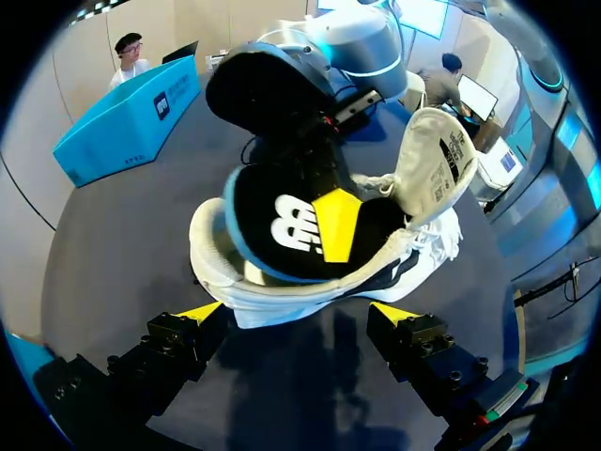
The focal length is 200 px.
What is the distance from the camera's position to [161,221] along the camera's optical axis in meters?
0.22

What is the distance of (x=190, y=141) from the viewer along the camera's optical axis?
0.31 meters

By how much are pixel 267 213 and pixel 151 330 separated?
3.08 inches

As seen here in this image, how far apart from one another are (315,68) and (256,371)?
301mm

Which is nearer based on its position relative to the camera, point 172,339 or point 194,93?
point 172,339

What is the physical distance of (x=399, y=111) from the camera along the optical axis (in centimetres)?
44.9

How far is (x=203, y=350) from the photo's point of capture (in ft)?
0.25

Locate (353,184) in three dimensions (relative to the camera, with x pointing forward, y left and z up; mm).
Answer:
(118, -34, 28)

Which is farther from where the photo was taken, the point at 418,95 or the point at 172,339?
the point at 418,95

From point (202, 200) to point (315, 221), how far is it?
19.5 centimetres

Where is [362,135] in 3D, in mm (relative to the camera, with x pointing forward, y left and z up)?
(346, -127, 186)

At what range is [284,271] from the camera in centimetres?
8.8

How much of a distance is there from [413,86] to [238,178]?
168.1cm

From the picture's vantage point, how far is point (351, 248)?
11.2 cm

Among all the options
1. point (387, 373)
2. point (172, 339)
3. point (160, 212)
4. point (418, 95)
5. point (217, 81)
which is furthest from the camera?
point (418, 95)

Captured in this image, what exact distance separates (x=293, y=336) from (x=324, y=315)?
0.122 ft

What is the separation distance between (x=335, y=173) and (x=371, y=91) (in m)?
0.07

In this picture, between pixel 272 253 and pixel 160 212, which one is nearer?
pixel 272 253

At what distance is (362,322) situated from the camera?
0.18m

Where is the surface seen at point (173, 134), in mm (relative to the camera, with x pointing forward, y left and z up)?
(328, 269, 204)

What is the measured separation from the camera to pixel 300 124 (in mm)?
135

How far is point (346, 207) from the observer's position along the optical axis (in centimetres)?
10.8

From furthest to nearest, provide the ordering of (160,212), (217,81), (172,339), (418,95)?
(418,95) → (160,212) → (217,81) → (172,339)
